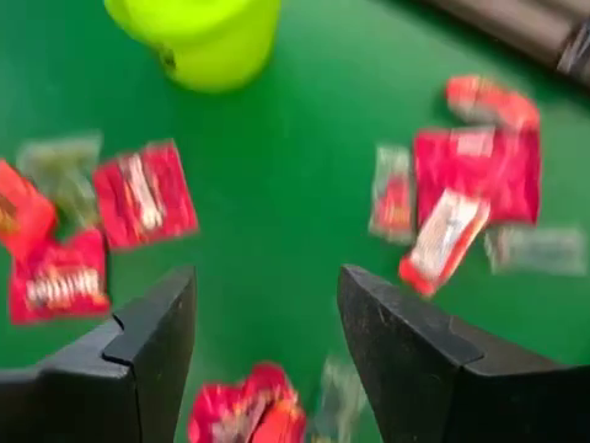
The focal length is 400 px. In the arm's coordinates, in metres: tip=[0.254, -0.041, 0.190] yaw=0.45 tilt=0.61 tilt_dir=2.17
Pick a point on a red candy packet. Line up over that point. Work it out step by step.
Red candy packet: at (58, 281)
Spot straight below the gripper: (280, 306)
Error right in the image ~ -0.172 m
Error up in the image ~ 0.017 m
Image right, in the arm's axes = (cos(yaw), sin(yaw)) = (cos(0.45), sin(0.45)) = (0.900, 0.435)
Image up, in the arm's axes = (-sin(yaw), cos(yaw)) = (-0.435, 0.900)
Move = error right * image right + error up * image up = -0.172 * (0.900, 0.435) + 0.017 * (-0.435, 0.900) = (-0.162, -0.060) m
Goal = tip + move = (0.254, -0.041) + (-0.162, -0.060) = (0.092, -0.101) m
Length of the move = sqrt((-0.162)**2 + (-0.060)**2) = 0.173 m
Lined up before moving (within 0.02 m)? 0.173 >= 0.02, so no
